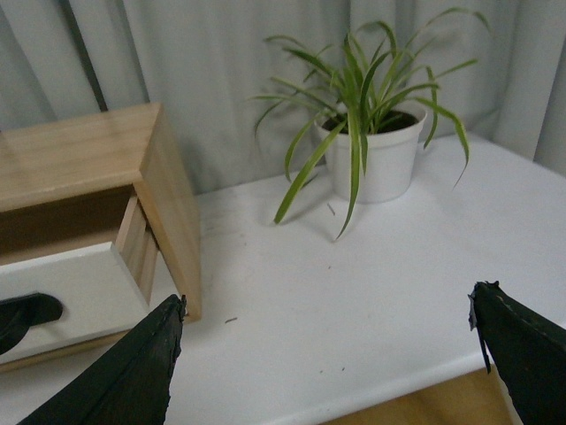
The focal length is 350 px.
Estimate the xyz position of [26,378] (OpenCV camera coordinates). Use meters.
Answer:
(-0.300, 0.189, 0.407)

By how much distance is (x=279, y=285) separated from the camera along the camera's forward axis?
47.9 centimetres

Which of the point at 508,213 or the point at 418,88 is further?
the point at 508,213

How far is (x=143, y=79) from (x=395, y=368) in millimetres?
548

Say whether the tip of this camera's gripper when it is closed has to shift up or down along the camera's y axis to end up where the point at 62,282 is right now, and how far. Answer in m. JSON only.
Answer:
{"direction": "down", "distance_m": 0.025}

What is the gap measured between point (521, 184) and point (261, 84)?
48.0 centimetres

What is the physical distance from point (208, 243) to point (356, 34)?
43.3cm

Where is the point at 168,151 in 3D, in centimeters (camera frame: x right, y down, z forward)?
(-16.0, -9.0, 48.9)

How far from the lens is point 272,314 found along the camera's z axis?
43.9cm

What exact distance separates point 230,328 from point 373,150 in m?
0.332

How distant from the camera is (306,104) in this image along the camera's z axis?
2.027 feet

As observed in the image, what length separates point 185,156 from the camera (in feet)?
2.166

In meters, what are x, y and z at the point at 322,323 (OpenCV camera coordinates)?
(0.046, 0.127, 0.417)

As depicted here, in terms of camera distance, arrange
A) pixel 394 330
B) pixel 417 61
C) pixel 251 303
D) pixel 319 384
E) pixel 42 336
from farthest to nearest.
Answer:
pixel 417 61
pixel 251 303
pixel 394 330
pixel 319 384
pixel 42 336

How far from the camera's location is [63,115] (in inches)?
21.77

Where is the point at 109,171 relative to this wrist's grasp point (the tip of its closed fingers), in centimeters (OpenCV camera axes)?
(-17.1, -6.5, 22.8)

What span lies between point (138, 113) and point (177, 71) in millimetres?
122

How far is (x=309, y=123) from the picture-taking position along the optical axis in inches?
22.48

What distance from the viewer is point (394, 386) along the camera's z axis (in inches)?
13.44

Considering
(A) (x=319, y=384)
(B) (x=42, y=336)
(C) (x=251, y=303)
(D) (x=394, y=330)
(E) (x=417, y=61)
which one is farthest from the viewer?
(E) (x=417, y=61)

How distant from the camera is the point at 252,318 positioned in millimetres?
438

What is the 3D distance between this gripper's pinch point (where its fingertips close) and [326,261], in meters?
0.412

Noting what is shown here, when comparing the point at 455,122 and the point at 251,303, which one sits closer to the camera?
the point at 455,122

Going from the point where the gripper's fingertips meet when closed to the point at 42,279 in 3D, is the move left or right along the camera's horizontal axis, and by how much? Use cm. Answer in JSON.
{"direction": "left", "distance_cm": 17.9}

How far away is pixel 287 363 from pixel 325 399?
56mm

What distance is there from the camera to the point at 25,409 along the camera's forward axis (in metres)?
0.375

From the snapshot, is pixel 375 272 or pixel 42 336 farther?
pixel 375 272
